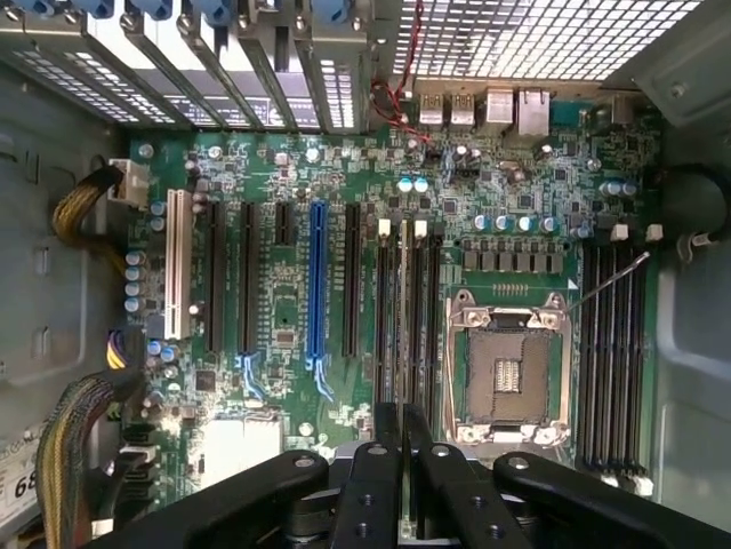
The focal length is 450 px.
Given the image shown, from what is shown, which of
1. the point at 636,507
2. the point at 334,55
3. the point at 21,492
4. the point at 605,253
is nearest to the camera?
the point at 636,507

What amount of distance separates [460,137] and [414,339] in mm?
124

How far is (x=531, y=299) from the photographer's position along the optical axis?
272mm

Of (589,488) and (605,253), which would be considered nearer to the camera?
(589,488)

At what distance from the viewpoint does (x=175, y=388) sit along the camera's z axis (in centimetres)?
27.2

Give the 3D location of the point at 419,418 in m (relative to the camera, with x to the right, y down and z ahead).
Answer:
(0.017, 0.042, 0.136)

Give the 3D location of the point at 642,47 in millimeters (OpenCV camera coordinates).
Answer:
(121, -101, 194)

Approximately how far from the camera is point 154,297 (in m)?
0.270

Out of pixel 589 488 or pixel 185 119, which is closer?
pixel 589 488

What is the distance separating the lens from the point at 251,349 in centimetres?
26.5

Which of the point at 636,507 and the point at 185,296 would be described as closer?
the point at 636,507

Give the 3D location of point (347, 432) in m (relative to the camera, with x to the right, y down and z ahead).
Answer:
(-0.010, 0.093, 0.273)

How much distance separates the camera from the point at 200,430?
273 millimetres

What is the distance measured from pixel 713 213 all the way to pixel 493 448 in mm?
176

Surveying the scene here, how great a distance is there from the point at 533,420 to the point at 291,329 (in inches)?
6.17

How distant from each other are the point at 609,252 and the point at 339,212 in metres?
0.163

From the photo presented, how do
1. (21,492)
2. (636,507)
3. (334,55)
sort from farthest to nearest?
(21,492)
(334,55)
(636,507)

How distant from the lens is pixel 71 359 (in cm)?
23.3

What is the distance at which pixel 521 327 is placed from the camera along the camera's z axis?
271 millimetres

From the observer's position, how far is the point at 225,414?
0.273m

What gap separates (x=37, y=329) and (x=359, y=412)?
173 millimetres

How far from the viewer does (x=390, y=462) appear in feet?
0.334

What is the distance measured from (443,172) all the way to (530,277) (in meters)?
0.083
